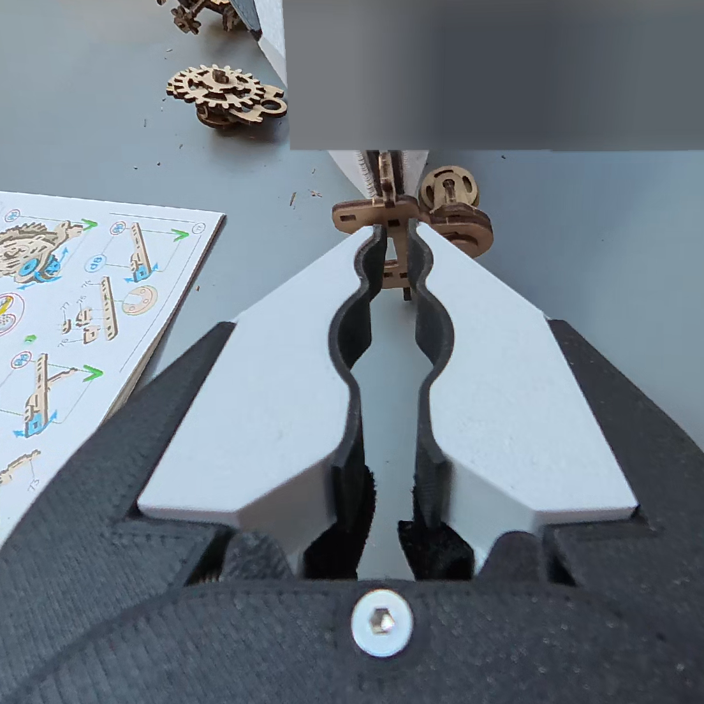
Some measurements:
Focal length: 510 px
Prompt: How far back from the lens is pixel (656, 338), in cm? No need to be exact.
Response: Roughly 17 cm

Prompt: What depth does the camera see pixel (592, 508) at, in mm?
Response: Roughly 66 mm

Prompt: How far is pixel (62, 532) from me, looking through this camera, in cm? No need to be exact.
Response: Roughly 7 cm

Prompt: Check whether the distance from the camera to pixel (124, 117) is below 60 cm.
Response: Yes

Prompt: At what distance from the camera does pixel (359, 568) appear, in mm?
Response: Roughly 164 mm

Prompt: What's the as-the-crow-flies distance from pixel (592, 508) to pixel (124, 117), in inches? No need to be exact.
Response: Roughly 12 in

